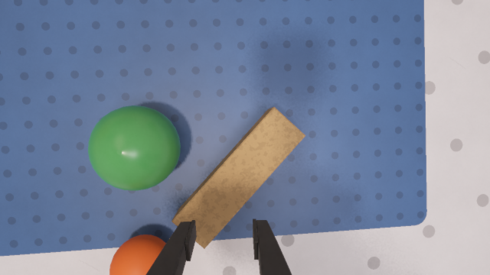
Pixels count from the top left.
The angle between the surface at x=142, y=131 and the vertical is 54 degrees.
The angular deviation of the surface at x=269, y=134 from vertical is 90 degrees.
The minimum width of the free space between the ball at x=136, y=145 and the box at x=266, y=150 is 2.2 cm.
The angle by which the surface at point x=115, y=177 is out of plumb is 54 degrees.
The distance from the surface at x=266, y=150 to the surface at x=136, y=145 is 8.3 cm.
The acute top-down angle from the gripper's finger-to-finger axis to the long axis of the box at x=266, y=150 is 47 degrees.
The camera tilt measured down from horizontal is 86 degrees.
